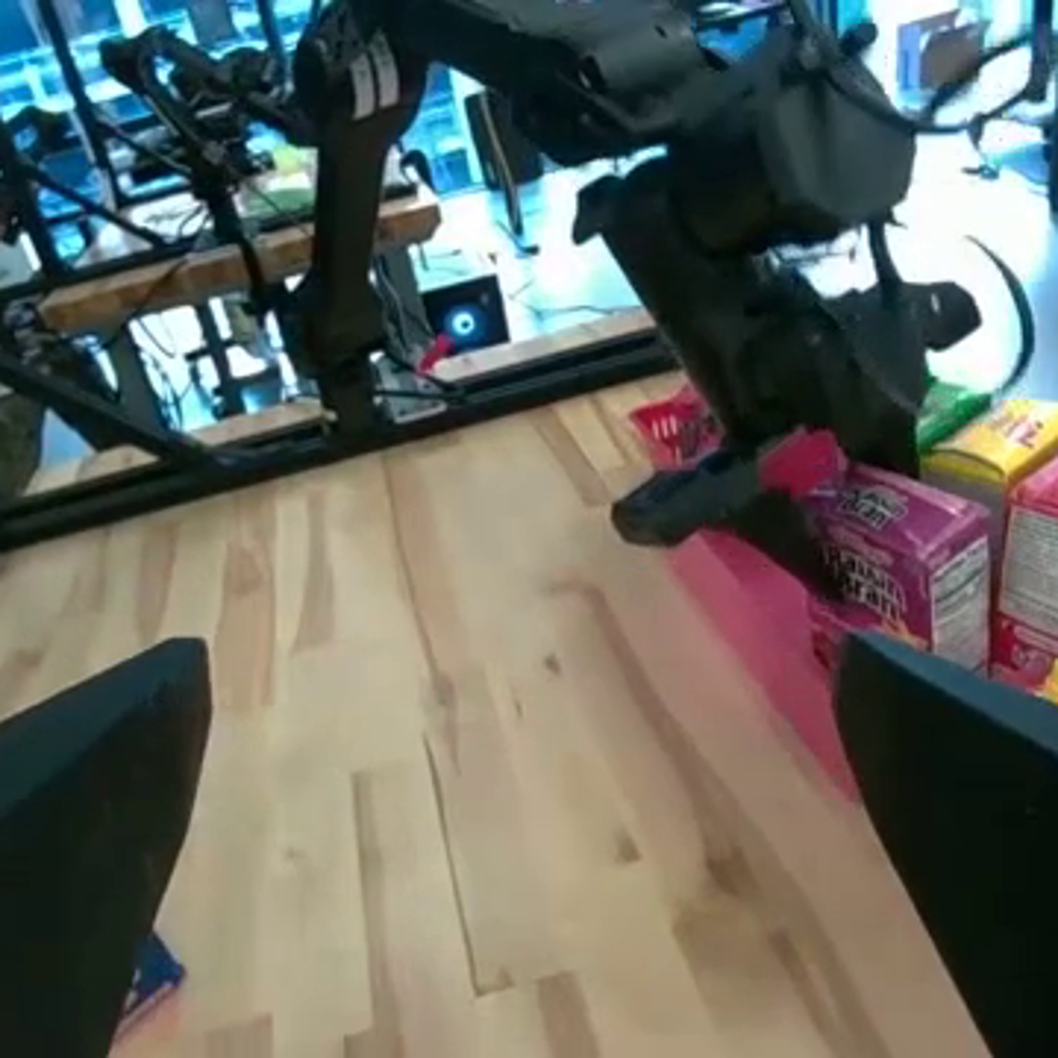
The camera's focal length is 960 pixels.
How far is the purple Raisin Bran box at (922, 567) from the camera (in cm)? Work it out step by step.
Actual size: about 6.7 cm
Edges: (830, 567), (988, 567)
Size in the image = 988 - 830 = 158 px
Depth = focal length * actual size / size in the image = 960 * 6.7 / 158 = 40.7 cm
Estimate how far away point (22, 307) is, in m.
1.859
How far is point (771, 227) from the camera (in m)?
0.355
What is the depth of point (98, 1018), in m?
0.082
